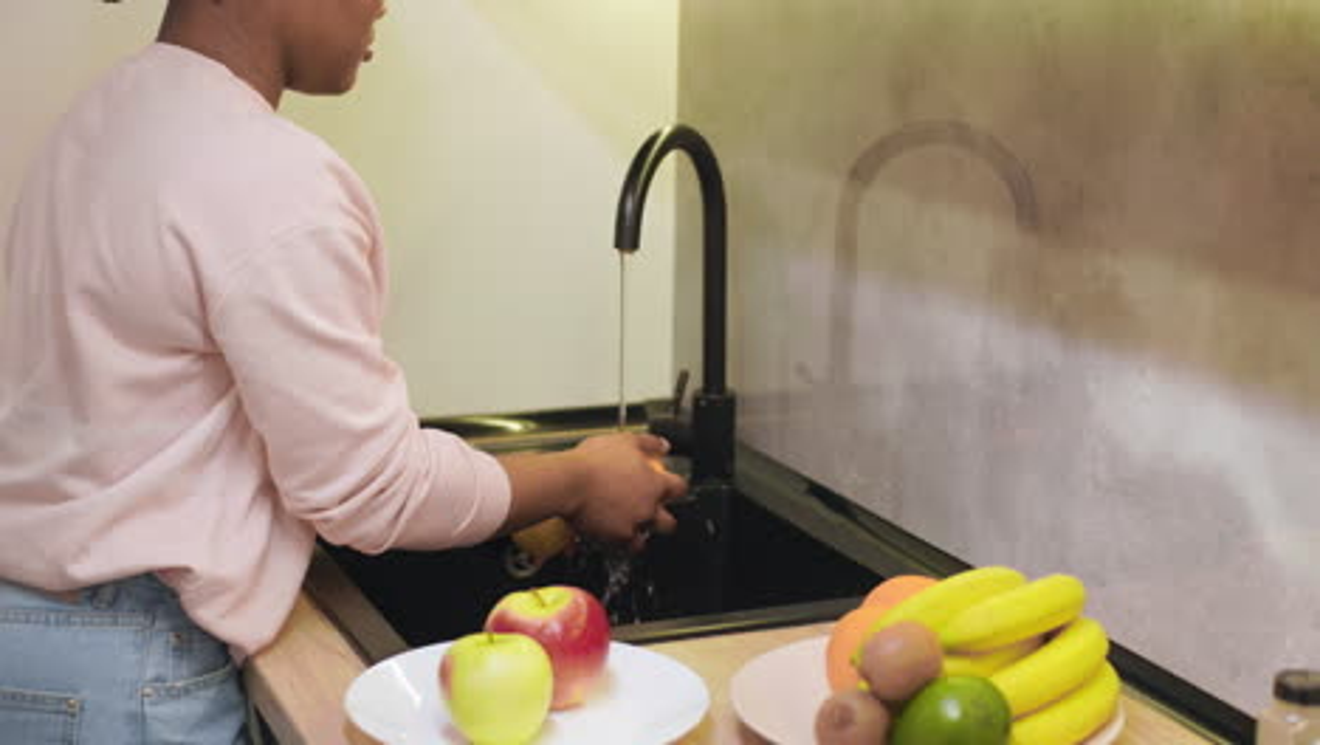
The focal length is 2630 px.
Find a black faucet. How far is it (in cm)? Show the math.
Position in the image: (712, 294)
Edge pixels: (667, 128), (720, 481)
Span in the image = √((720 − 667)² + (481 − 128)²) = 357 px
Actual span ≈ 35.4 cm
Depth = focal length × actual span / span in the image = 2630 × 35.4 / 357 = 260.8 cm
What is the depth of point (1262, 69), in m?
1.860
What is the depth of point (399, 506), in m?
2.046
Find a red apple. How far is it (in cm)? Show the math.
Position in the image: (559, 636)
Edge pixels: (523, 594), (599, 678)
Span in the image = √((599 − 523)² + (678 − 594)²) = 113 px
Actual span ≈ 8.2 cm
Depth = focal length × actual span / span in the image = 2630 × 8.2 / 113 = 190.8 cm
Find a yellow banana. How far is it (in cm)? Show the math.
Position in the image: (946, 599)
Edge pixels: (853, 653), (1016, 571)
Span in the image = √((1016 − 853)² + (653 − 571)²) = 182 px
Actual span ≈ 12.7 cm
Depth = focal length × actual span / span in the image = 2630 × 12.7 / 182 = 183.5 cm
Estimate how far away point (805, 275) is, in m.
2.541
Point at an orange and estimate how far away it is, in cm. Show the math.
Position in the image: (864, 622)
Edge pixels: (827, 675), (903, 577)
Span in the image = √((903 − 827)² + (675 − 577)²) = 124 px
Actual span ≈ 8.8 cm
Depth = focal length × actual span / span in the image = 2630 × 8.8 / 124 = 186.6 cm
